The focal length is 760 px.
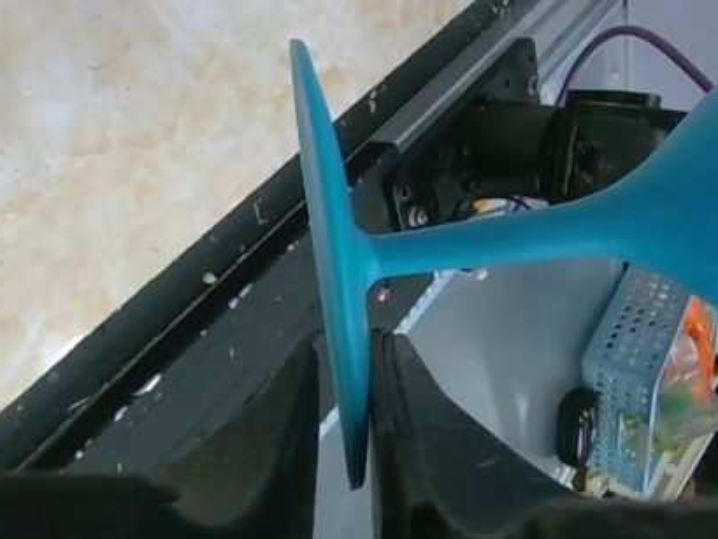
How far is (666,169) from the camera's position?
12.6 cm

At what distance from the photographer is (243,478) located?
8.0cm

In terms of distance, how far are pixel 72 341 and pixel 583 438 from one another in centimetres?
64.1

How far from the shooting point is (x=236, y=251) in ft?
1.259

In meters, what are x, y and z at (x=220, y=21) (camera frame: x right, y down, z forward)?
(-0.061, -0.108, 0.328)

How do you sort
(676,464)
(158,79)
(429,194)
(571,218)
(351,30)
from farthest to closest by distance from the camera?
(676,464) → (429,194) → (351,30) → (158,79) → (571,218)

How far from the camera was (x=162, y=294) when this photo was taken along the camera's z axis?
345 mm

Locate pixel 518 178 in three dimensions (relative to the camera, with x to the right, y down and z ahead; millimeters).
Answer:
(102, -59, 487)

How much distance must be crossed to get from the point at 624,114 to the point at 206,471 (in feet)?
1.297

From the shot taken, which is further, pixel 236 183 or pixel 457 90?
pixel 457 90

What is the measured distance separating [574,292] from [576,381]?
122 millimetres

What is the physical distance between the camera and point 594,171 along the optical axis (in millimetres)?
435

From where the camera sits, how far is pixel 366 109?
443 millimetres

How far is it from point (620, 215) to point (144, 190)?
9.14 inches

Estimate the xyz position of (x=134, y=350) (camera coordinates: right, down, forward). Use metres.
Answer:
(-0.101, 0.036, 0.339)

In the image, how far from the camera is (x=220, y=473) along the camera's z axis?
8.2 cm

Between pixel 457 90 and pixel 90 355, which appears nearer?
pixel 90 355

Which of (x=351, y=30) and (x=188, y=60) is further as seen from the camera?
(x=351, y=30)

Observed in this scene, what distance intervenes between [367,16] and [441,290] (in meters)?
0.212

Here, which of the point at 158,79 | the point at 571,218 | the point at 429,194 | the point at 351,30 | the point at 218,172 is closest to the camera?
the point at 571,218

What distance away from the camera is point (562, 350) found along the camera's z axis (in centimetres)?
79.2

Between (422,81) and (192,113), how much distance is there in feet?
0.649

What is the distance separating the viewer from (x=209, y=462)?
8.7 cm
